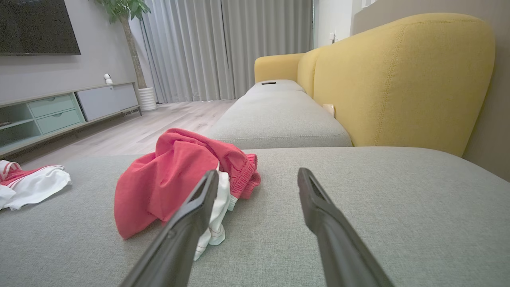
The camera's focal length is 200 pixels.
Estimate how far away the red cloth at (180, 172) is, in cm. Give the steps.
Real size ~ 15.9 cm
Edges: (114, 195), (242, 152)
Size in pixels = sqrt((242 - 114)**2 + (195 - 152)**2) = 135 px
Distance from the camera = focal length * real size / size in pixels = 200 * 15.9 / 135 = 23.6 cm
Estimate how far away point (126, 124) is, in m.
2.526
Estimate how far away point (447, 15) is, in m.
0.475
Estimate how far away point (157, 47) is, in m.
3.562
